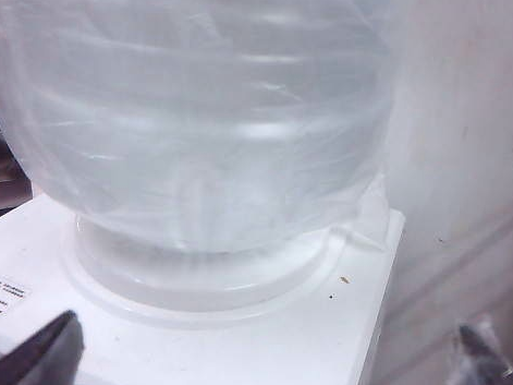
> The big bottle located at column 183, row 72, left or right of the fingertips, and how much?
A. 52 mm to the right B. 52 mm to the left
B.
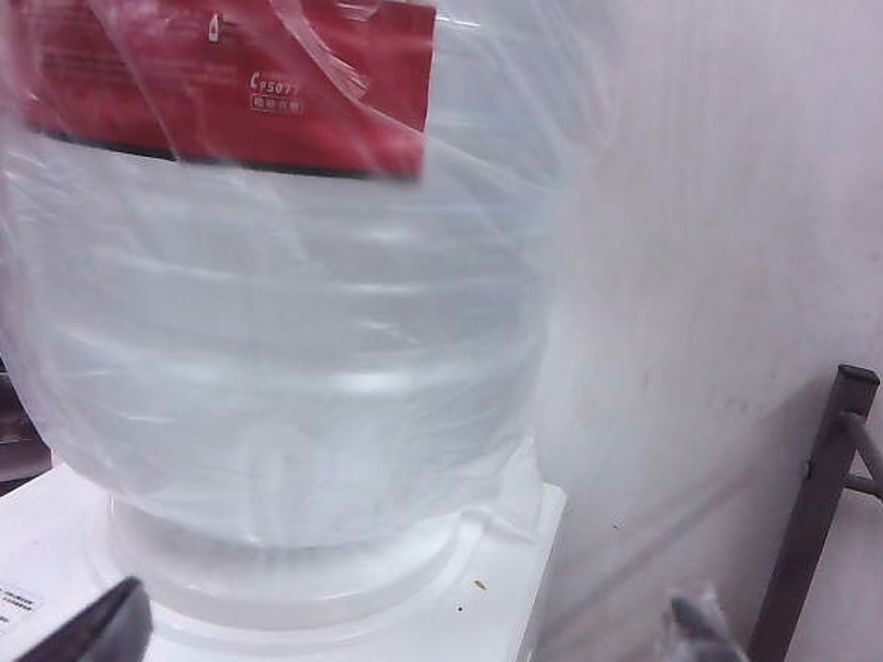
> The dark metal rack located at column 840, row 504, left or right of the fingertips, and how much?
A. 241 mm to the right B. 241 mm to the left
A.
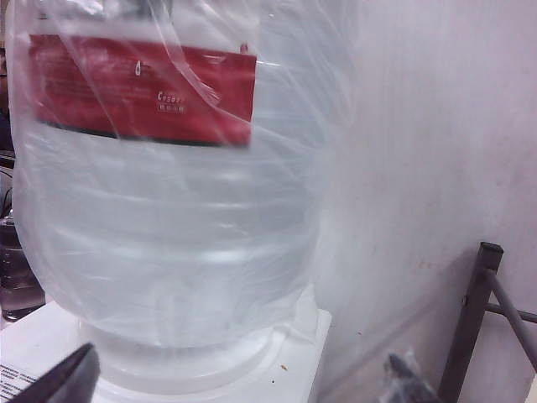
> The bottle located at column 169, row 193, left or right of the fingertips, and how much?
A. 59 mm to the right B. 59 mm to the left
B.
